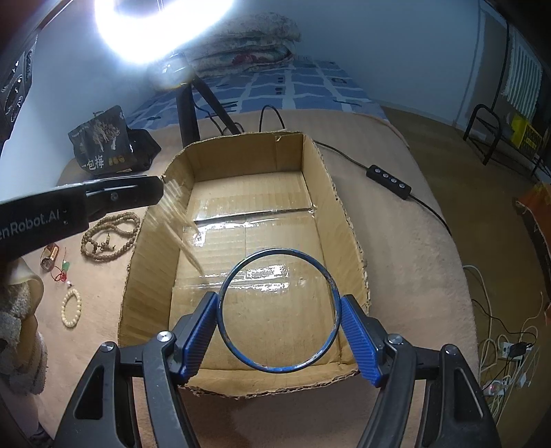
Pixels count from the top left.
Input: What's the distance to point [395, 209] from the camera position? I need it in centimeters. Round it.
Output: 25 cm
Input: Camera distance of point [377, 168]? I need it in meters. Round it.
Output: 0.28 m
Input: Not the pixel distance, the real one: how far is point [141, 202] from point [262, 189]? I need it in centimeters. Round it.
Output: 18 cm
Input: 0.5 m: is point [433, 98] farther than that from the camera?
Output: Yes
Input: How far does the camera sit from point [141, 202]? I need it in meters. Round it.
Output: 0.11 m
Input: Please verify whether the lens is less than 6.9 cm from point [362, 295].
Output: No
